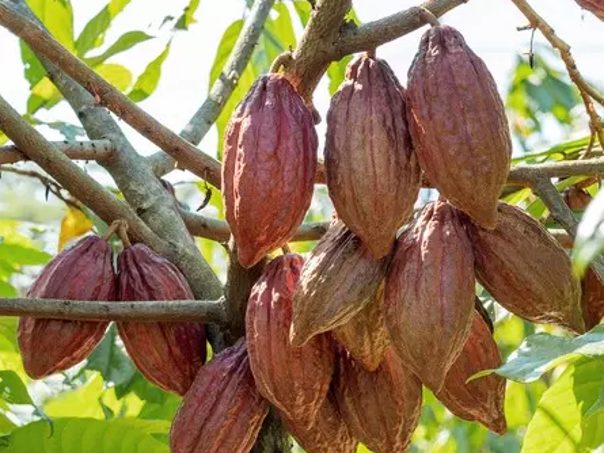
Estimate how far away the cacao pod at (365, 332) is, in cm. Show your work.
Opposite edges: (333, 334), (384, 285)
Real size ≈ 6.8 cm
Apparent size = √((384 − 333)² + (334 − 285)²) = 71 px
Focal length ≈ 1220 px
Distance from the camera = focal length × real size / apparent size = 1220 × 6.8 / 71 = 116.8 cm
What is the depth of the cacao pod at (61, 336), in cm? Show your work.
Opposite edges: (88, 234), (48, 376)
Real size ≈ 16.7 cm
Apparent size = √((88 − 48)² + (376 − 234)²) = 148 px
Distance from the camera = focal length × real size / apparent size = 1220 × 16.7 / 148 = 137.7 cm
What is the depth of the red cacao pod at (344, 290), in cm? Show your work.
Opposite edges: (361, 243), (292, 344)
Real size ≈ 11.2 cm
Apparent size = √((361 − 292)² + (344 − 243)²) = 122 px
Distance from the camera = focal length × real size / apparent size = 1220 × 11.2 / 122 = 112.0 cm
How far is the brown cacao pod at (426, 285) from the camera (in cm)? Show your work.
Opposite edges: (436, 200), (436, 392)
Real size ≈ 16.9 cm
Apparent size = 392 − 200 = 192 px
Distance from the camera = focal length × real size / apparent size = 1220 × 16.9 / 192 = 107.4 cm
